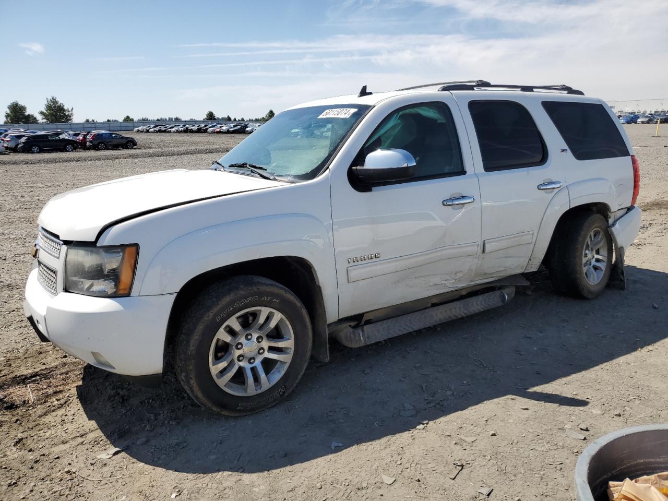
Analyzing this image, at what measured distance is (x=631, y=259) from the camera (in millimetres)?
6691

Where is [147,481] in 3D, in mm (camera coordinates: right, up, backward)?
(-975, -1213, -2807)

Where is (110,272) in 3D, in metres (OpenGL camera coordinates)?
(-1.23, -0.12, -2.95)

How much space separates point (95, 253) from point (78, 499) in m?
1.27

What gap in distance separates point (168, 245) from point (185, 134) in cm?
6671

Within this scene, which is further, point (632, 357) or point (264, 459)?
point (632, 357)

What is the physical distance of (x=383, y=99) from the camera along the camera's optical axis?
395cm

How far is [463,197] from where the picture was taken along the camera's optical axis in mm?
4047

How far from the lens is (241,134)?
59.6 metres

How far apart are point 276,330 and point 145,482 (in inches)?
45.7

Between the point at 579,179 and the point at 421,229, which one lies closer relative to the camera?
the point at 421,229

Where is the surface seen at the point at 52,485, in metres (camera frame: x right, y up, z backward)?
(-1.47, -1.23, -2.80)

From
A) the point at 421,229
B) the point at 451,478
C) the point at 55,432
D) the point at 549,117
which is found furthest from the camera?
the point at 549,117

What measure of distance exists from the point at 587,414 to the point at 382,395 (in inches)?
50.2

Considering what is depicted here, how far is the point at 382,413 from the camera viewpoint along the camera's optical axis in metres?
3.39

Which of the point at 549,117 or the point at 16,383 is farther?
the point at 549,117

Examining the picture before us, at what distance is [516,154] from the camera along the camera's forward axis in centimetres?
450

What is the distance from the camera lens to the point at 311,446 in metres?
3.07

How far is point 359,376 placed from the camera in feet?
12.7

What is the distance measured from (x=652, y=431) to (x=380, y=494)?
50.2 inches

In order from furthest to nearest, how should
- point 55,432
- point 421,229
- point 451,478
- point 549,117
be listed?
1. point 549,117
2. point 421,229
3. point 55,432
4. point 451,478

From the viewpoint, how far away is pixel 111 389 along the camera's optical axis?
3.74 m

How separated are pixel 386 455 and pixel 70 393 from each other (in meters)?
2.24
